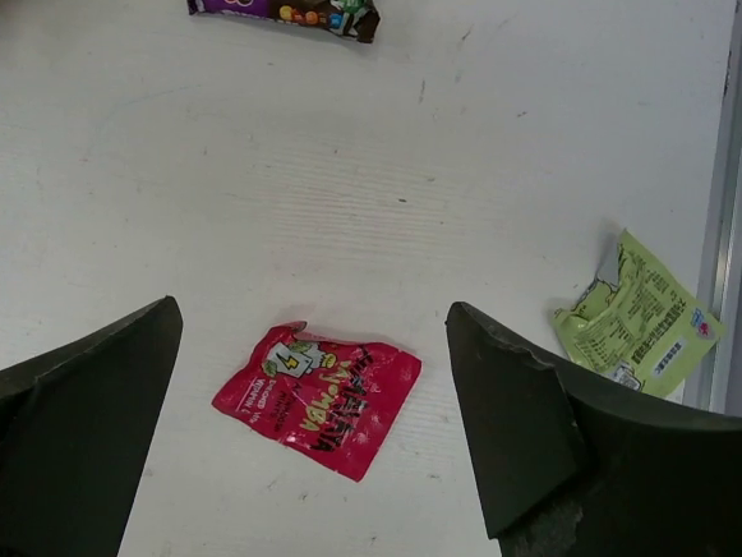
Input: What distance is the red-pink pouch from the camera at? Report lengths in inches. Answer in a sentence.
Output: The distance from the camera to the red-pink pouch is 12.0 in.
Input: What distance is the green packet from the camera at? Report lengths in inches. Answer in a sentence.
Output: The distance from the camera to the green packet is 11.8 in.
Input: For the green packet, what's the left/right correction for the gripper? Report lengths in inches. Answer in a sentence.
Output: Laterally, the green packet lies away from the gripper tips by 7.5 in right.
